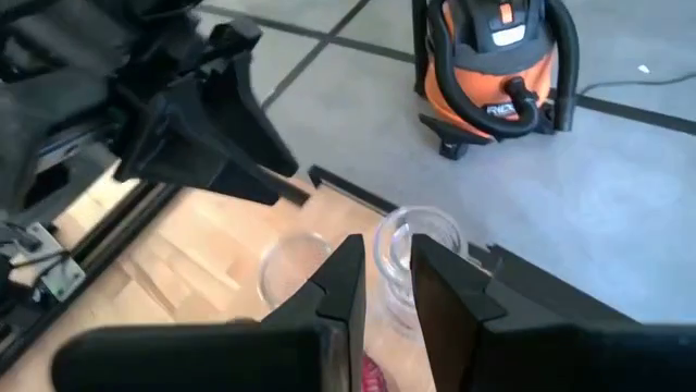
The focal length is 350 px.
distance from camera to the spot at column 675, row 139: 1.3 meters
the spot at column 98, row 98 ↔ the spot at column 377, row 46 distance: 2.0 meters
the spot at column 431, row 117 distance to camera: 1.5 meters
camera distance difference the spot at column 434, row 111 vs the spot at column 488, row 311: 1.5 meters
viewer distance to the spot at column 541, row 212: 1.3 meters
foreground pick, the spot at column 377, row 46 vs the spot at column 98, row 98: the spot at column 98, row 98
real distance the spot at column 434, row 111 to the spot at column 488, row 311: 1.6 meters
